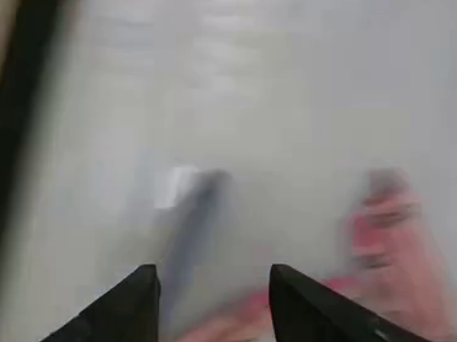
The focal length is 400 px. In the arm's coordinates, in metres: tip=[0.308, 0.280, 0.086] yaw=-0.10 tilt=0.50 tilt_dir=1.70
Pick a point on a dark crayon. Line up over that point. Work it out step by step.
Dark crayon: at (186, 236)
Going straight down, the gripper lands at: (220, 278)
Offset right in the image ≈ -0.016 m
Offset up in the image ≈ 0.020 m
Image right, in the arm's axes = (cos(yaw), sin(yaw)) = (cos(-0.10), sin(-0.10)) = (0.995, -0.100)
Image up, in the arm's axes = (-sin(yaw), cos(yaw)) = (0.100, 0.995)
Move = offset right * image right + offset up * image up = -0.016 * (0.995, -0.100) + 0.020 * (0.100, 0.995) = (-0.014, 0.022) m
Target = tip + move = (0.308, 0.280) + (-0.014, 0.022) = (0.294, 0.302) m
Length of the move = sqrt((-0.014)^2 + 0.022^2) = 0.026 m
Already lined up (within 0.02 m)? 0.026 >= 0.02, so no
